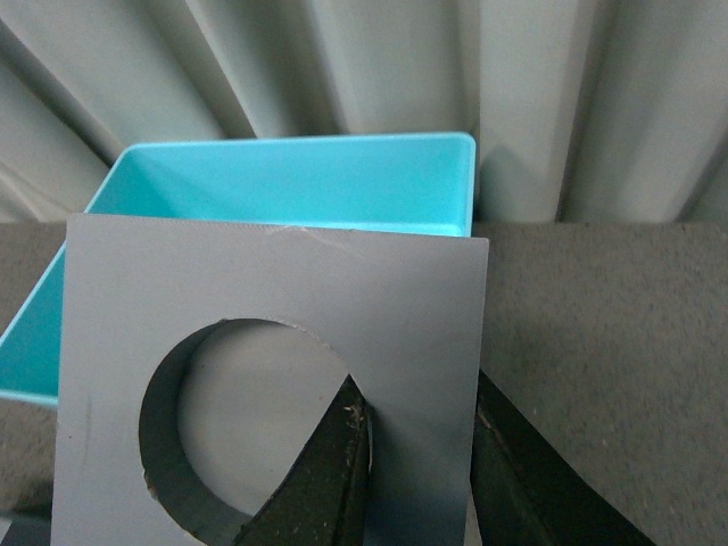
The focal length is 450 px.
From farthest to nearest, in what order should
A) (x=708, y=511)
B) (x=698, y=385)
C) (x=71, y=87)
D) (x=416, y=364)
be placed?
(x=71, y=87)
(x=698, y=385)
(x=708, y=511)
(x=416, y=364)

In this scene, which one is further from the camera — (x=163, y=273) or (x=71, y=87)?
(x=71, y=87)

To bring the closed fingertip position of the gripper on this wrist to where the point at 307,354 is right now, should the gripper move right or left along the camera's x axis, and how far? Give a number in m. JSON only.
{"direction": "left", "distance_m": 0.020}

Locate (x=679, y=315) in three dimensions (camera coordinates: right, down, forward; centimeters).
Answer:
(23.7, 2.8, 33.8)

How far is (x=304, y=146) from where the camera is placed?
381 mm

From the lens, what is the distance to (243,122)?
1.324 ft

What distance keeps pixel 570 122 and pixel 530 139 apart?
2.9cm

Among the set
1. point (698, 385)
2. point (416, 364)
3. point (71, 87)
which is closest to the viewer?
point (416, 364)

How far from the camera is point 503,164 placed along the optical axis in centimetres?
37.0

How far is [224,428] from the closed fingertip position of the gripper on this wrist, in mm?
42

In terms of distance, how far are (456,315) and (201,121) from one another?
1.243 feet

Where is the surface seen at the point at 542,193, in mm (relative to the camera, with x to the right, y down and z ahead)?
(150, -72, 384)

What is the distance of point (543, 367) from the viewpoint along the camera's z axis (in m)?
0.337

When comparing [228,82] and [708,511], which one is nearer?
[708,511]

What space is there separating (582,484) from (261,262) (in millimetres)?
67

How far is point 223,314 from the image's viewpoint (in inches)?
3.59

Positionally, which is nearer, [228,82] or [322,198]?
[228,82]

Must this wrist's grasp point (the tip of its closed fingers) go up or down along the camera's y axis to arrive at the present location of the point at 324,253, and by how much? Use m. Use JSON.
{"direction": "up", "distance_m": 0.027}

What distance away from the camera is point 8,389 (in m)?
0.318

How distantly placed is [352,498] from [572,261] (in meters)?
0.362

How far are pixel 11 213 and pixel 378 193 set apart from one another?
0.457m

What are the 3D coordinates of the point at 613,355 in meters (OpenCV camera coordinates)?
(0.183, 0.057, 0.331)

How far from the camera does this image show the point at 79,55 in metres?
0.337

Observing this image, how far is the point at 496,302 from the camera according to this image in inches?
14.75

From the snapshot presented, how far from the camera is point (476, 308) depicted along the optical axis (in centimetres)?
8.3

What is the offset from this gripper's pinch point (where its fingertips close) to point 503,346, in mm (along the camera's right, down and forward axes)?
(100, 30, 252)

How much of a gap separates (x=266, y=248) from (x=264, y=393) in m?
0.033
